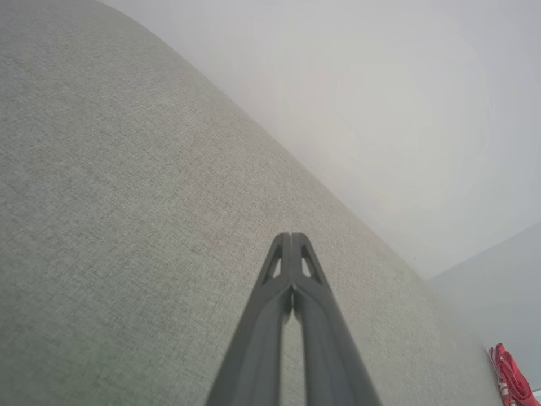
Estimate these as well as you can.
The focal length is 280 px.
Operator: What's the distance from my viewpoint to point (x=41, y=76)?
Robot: It's 0.22 meters away.
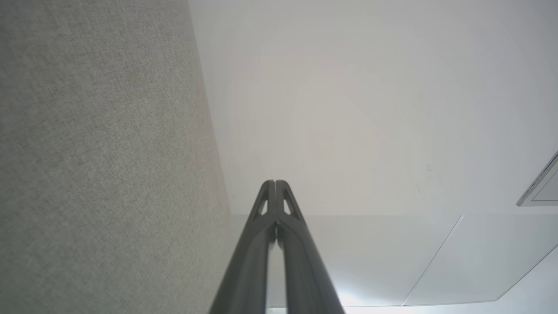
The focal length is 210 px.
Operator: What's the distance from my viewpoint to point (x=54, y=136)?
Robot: It's 0.12 meters away.
